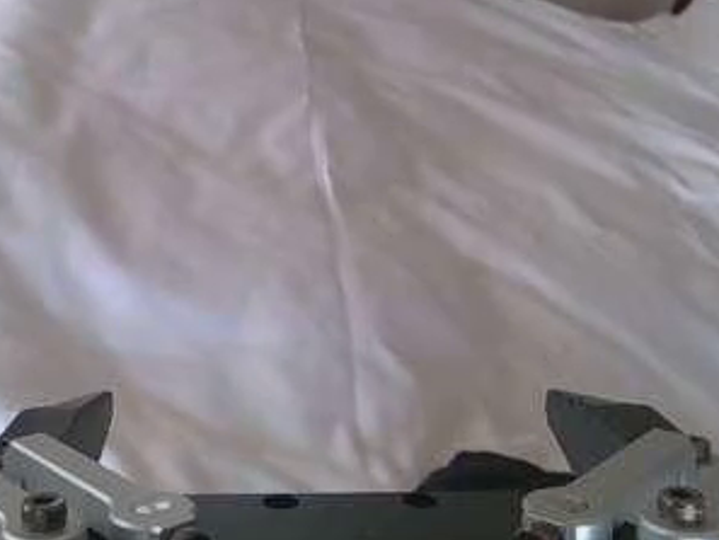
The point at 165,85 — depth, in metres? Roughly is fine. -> 0.81 metres
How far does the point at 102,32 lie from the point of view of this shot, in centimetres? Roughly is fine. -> 89 centimetres
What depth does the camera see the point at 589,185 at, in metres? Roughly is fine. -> 0.86 metres
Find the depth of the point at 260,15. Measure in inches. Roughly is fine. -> 40 inches
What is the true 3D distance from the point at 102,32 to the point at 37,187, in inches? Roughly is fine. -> 14 inches
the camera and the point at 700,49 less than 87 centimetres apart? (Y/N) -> N
